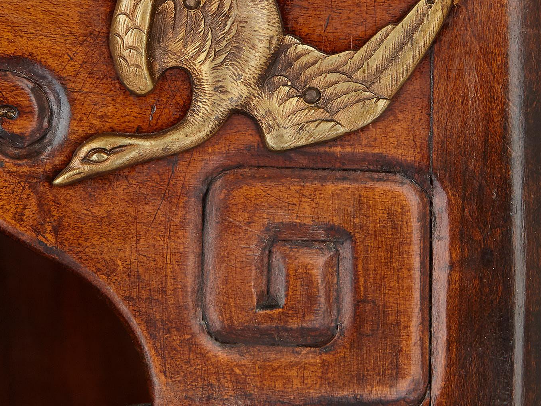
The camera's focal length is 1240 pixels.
Q1. Find the depth of the carved fretwork panel at (325, 286).
[A] 58 millimeters
[B] 465 millimeters
[C] 116 millimeters
[D] 233 millimeters
A1. D

Q2. How much is the distance from the gilded metal ornament at (241, 47) to the carved fretwork panel at (325, 286)?
[A] 98 millimeters
[B] 47 millimeters
A2. B

Q3. From the camera, how far is the gilded metal ornament?
[A] 228 millimeters
[B] 149 millimeters
[C] 349 millimeters
[D] 535 millimeters
A3. A

Q4. what is distance of the spot at (302, 155) to the camera
[A] 386 millimeters
[B] 639 millimeters
[C] 233 millimeters
A4. C

Q5. Compute the depth of the spot at (80, 71) in camera coordinates.
[A] 231 millimeters
[B] 118 millimeters
[C] 165 millimeters
[D] 324 millimeters
A5. A

Q6. depth of the spot at (181, 341)
[A] 234 millimeters
[B] 107 millimeters
A6. A

Q7. What's the range from the camera to the spot at (11, 110)?
[A] 365 millimeters
[B] 230 millimeters
[C] 578 millimeters
A7. B

